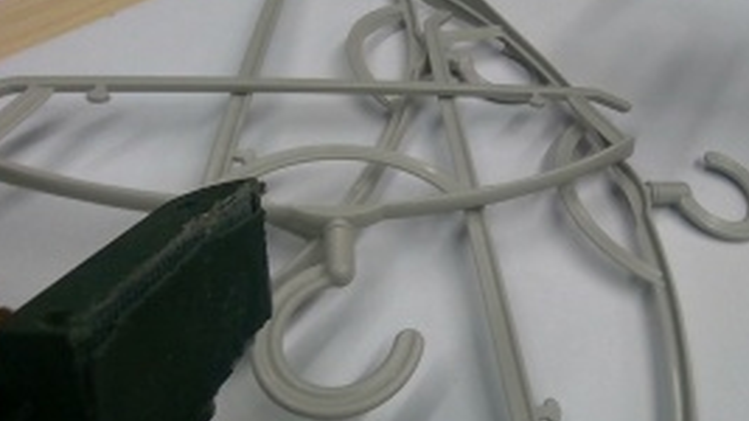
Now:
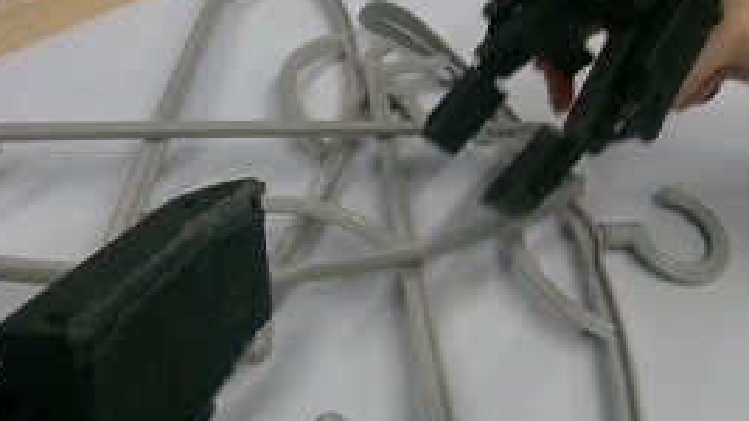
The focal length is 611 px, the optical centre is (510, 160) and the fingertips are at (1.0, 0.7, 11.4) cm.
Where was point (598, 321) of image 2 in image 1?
[647, 267]
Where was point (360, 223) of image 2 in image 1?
[427, 170]
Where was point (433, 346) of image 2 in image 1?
[496, 281]
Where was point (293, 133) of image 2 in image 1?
[361, 91]
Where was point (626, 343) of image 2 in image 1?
[674, 289]
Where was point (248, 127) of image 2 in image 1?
[321, 85]
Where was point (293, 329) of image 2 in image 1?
[372, 260]
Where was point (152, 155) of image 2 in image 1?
[239, 108]
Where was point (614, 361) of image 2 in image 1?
[662, 304]
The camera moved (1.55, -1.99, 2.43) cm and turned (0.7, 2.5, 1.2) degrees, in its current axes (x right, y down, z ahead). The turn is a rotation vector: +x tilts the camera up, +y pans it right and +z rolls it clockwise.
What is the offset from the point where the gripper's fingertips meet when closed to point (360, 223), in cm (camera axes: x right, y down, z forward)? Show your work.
Match in image 1: (427, 170)
Lens distortion: small
Without the rotation = (427, 170) rotated by (-0.7, -2.5, -1.2) degrees = (400, 180)
Parallax in y = 180 - 223 = -43 px
Pixels from centre = 180 - 160 = 20 px
Depth = (focal length * move down - pixels from centre * move ahead) / parallax = (611 * (-1.99) - 20 * 2.43) / (-43) = (-1215.89 - 48.6) / (-43) = -1264.49 / (-43) = 29.4 cm
Right of the camera = (x - centre x) * depth / focal length = (360 - 510) * 29.4 / 611 = -7.2 cm
Down from the camera = (y - centre y) * depth / focal length = (223 - 160) * 29.4 / 611 = 3.0 cm
From the fingertips = (right, down, depth) - fingertips = (-7.2, 3.0, 29.4) - (1.0, 0.7, 11.4) = (-8.2, 2.3, 18.0) cm
Would the fingertips close on that exact spot? no
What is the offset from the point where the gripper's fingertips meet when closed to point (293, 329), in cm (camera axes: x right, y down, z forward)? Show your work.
Match in image 1: (372, 260)
Lens distortion: small
Without the rotation = (372, 260) rotated by (-0.7, -2.5, -1.2) degrees = (346, 272)
Parallax in y = 272 - 329 = -57 px
Pixels from centre = 272 - 160 = 112 px
Depth = (focal length * move down - pixels from centre * move ahead) / parallax = (611 * (-1.99) - 112 * 2.43) / (-57) = (-1215.89 - 272.16) / (-57) = -1488.05 / (-57) = 26.1 cm
Right of the camera ≈ -9.4 cm
Down from the camera ≈ 7.3 cm
From the fingertips = (right, down, depth) - fingertips = (-9.4, 7.3, 26.1) - (1.0, 0.7, 11.4) = (-10.4, 6.6, 14.7) cm
Would the fingertips close on that exact spot? no
